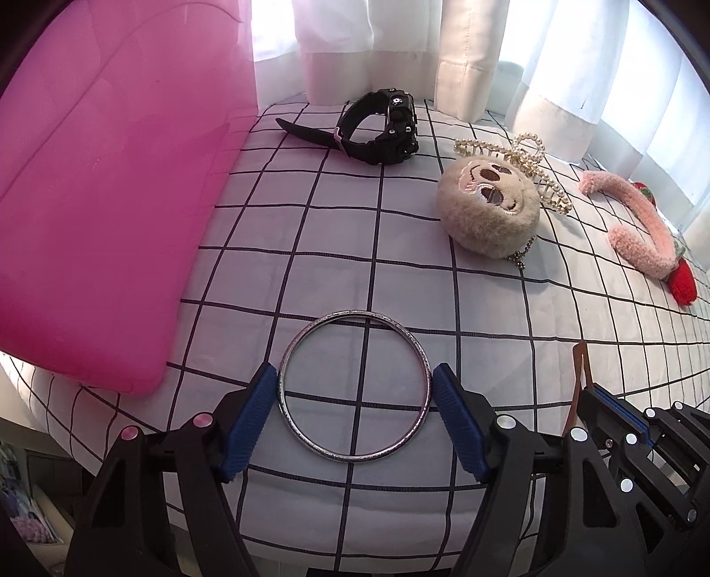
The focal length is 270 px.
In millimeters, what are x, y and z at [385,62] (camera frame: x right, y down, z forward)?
(34, -266, 227)

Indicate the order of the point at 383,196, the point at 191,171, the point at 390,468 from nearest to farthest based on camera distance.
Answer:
the point at 390,468 → the point at 191,171 → the point at 383,196

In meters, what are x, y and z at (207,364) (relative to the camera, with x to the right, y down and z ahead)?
(-0.076, 0.036, 0.123)

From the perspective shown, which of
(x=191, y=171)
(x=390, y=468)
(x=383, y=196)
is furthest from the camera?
(x=383, y=196)

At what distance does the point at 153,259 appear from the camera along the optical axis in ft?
0.35

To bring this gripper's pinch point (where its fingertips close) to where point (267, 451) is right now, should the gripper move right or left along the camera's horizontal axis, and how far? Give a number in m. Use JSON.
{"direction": "left", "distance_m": 0.039}

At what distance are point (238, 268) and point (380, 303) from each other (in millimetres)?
84

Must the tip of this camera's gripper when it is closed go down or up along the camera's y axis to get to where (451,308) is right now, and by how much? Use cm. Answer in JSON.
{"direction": "up", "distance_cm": 2.7}

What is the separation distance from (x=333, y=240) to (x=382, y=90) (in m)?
0.14

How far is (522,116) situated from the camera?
219 mm

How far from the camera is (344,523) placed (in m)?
0.09

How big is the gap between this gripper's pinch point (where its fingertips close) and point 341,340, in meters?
0.01

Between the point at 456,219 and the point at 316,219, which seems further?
the point at 316,219

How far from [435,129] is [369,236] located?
16.7cm

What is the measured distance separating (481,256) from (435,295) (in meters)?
0.04

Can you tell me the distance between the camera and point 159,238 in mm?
108

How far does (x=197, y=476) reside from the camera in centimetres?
4.8

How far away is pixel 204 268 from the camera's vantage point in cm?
15.0

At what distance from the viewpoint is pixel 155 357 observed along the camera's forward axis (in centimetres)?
11.1

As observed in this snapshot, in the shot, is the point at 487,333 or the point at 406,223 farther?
the point at 406,223

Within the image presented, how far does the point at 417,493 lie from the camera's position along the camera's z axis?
0.313ft

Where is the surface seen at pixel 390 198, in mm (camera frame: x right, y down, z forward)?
(24, -66, 177)

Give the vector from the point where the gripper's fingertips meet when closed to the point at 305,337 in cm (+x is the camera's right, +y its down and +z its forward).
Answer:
(-2.4, -1.4, 0.1)

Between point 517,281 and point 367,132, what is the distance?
0.608 feet

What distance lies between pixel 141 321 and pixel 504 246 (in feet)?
0.62

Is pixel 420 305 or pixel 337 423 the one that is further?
pixel 420 305

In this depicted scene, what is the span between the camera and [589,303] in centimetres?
14.1
